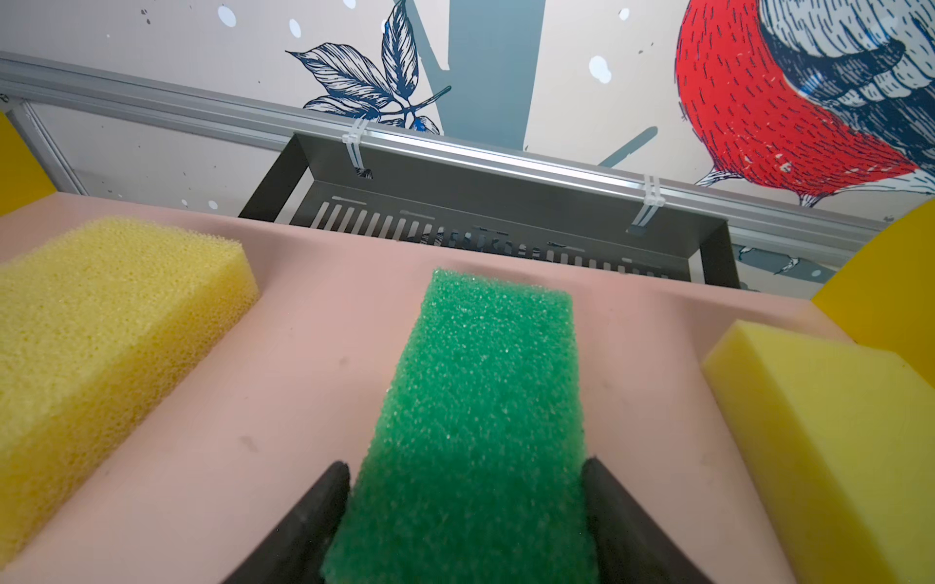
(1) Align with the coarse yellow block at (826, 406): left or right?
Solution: right
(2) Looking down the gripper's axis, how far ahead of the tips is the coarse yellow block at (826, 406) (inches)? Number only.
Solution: 1
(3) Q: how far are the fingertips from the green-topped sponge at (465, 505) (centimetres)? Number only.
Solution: 1
